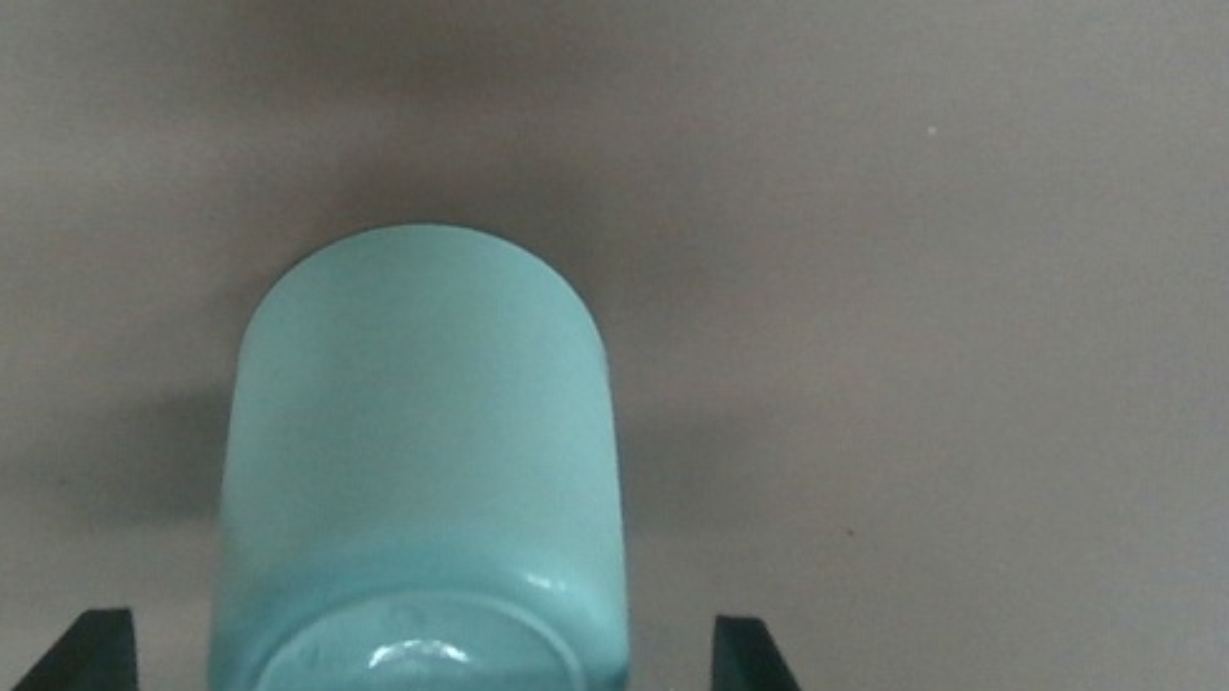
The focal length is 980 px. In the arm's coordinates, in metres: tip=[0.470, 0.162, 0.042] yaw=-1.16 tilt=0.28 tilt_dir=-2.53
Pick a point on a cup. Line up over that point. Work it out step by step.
Cup: pixel (415, 507)
Going straight down, the gripper lands at: (435, 638)
Gap right in the picture ≈ -0.002 m
Gap up in the picture ≈ 0.043 m
Picture right, in the arm's axes = (cos(yaw), sin(yaw)) = (cos(-1.16), sin(-1.16)) = (0.399, -0.917)
Picture up, in the arm's axes = (-sin(yaw), cos(yaw)) = (0.917, 0.399)
Move = gap right × picture right + gap up × picture up = -0.002 × (0.399, -0.917) + 0.043 × (0.917, 0.399) = (0.039, 0.019) m
Goal = tip + move = (0.470, 0.162) + (0.039, 0.019) = (0.509, 0.181) m
Distance to move = √(0.039² + 0.019²) = 0.043 m
Lined up already (within 0.02 m)? 0.043 ≥ 0.02, so no
